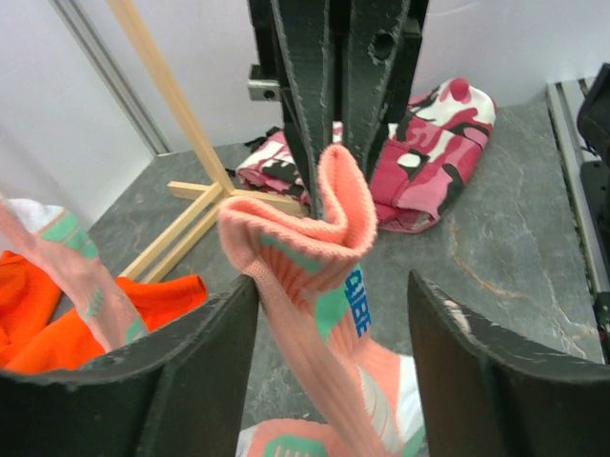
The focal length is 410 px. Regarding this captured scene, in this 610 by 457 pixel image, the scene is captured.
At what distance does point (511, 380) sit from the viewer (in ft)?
0.194

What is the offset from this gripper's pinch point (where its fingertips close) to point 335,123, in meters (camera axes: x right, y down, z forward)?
(0.002, -0.060, 0.010)

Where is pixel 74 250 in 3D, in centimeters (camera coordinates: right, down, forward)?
(-17.5, 1.7, 32.8)

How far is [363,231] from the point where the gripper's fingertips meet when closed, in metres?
0.026

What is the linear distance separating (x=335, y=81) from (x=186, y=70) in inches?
26.35

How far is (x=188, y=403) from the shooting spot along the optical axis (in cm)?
7.9

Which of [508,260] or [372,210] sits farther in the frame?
[508,260]

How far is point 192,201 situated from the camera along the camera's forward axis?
0.665 m

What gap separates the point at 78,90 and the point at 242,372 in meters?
0.772

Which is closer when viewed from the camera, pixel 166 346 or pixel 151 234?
pixel 166 346

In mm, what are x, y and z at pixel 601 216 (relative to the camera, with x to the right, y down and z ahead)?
(275, -11, 358)

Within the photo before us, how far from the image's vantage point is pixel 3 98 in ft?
2.086

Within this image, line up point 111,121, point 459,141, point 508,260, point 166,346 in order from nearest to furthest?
1. point 166,346
2. point 508,260
3. point 459,141
4. point 111,121

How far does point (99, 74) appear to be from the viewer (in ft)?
2.542

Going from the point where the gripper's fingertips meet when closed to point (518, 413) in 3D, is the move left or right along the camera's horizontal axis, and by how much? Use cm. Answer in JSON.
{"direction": "right", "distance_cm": 2.1}

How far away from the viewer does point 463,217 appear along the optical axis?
1.445 feet

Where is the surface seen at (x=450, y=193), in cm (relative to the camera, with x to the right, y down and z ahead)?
(15.8, -3.8, 43.6)

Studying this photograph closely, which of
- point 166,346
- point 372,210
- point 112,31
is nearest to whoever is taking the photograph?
point 166,346

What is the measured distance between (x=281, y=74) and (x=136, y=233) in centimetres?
53.4

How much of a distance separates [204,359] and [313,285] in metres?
0.048

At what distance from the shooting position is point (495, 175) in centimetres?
47.1

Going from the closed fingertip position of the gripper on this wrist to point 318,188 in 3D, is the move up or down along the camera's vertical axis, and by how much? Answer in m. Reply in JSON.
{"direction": "up", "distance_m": 0.034}

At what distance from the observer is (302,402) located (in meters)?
0.350

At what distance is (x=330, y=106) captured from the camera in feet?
0.491

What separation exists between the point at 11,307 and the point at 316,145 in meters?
0.590

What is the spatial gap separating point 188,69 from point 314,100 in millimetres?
670

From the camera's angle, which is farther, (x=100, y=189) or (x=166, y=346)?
(x=100, y=189)
